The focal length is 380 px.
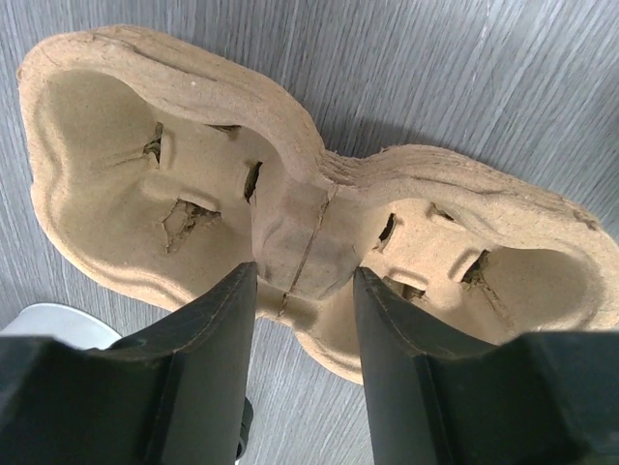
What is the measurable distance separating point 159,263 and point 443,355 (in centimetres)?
11.9

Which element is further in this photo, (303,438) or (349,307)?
(303,438)

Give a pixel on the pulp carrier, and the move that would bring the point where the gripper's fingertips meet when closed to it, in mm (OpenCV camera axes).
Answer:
[116,165], offset (-73, -44, -3)

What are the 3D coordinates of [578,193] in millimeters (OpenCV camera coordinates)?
(119, -17, 167)

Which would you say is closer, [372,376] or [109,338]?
[372,376]

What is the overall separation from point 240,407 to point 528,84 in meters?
0.159

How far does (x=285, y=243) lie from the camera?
12.8 centimetres

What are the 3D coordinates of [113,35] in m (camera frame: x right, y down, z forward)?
(-0.057, -0.057, 0.109)

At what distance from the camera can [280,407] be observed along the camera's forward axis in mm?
300

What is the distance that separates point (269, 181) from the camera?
13.9cm

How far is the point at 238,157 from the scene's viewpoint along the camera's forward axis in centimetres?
15.3

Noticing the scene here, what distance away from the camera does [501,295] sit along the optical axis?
153 mm

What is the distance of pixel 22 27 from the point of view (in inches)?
6.82

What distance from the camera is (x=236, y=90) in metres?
0.109

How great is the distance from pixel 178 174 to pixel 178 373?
0.376 ft

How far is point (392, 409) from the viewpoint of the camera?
0.085m

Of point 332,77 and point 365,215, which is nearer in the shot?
point 365,215

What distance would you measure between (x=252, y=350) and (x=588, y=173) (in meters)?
0.221
